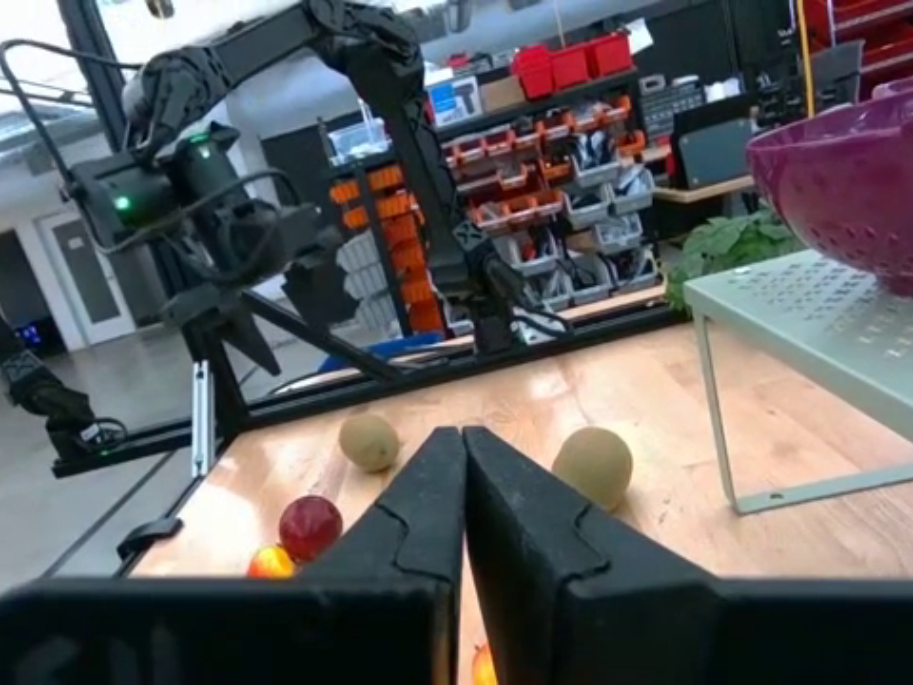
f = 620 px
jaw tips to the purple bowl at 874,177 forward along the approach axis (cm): 12
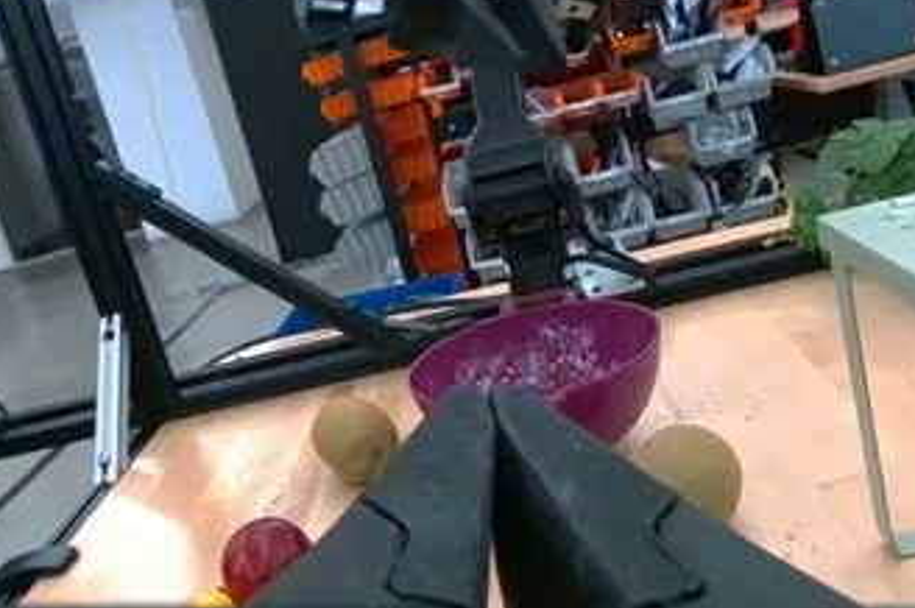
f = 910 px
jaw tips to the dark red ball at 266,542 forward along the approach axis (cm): 29
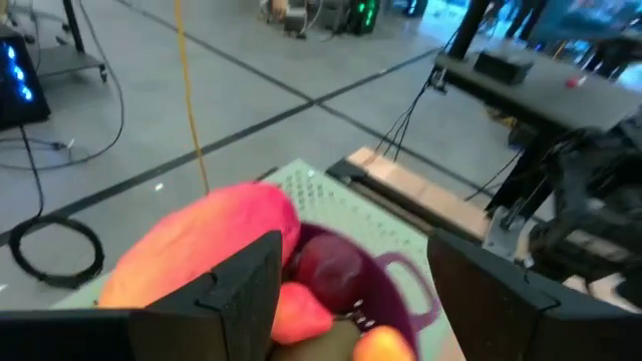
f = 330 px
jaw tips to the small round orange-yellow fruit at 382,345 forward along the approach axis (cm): 3
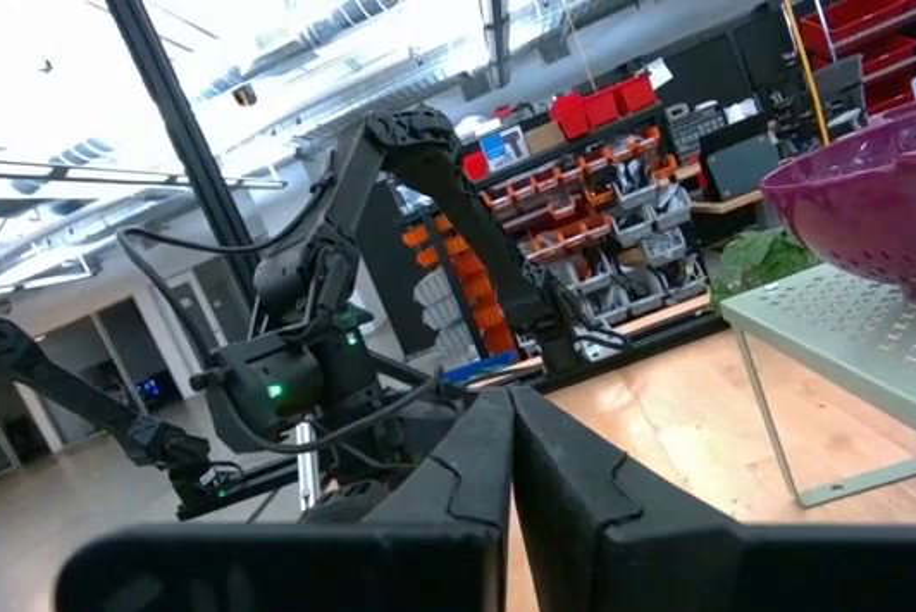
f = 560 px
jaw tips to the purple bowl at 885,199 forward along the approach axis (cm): 11
